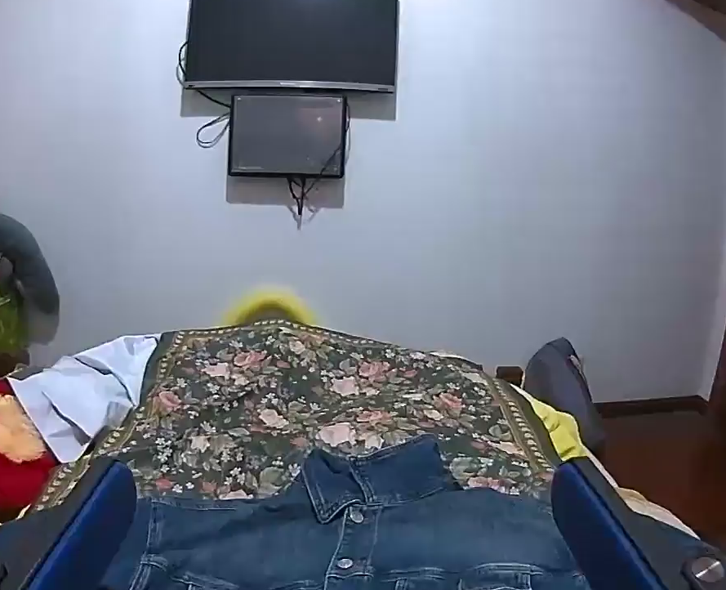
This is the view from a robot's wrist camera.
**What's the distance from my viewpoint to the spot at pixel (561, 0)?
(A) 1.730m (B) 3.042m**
(A)

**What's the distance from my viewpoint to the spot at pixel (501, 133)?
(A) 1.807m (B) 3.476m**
(A)

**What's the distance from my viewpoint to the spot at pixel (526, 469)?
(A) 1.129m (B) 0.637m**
(B)

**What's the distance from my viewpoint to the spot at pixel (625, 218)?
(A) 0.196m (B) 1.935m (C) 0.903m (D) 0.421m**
(B)

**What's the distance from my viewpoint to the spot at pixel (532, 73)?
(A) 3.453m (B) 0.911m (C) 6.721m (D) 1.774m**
(D)

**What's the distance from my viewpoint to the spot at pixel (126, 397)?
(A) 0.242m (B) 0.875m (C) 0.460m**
(B)

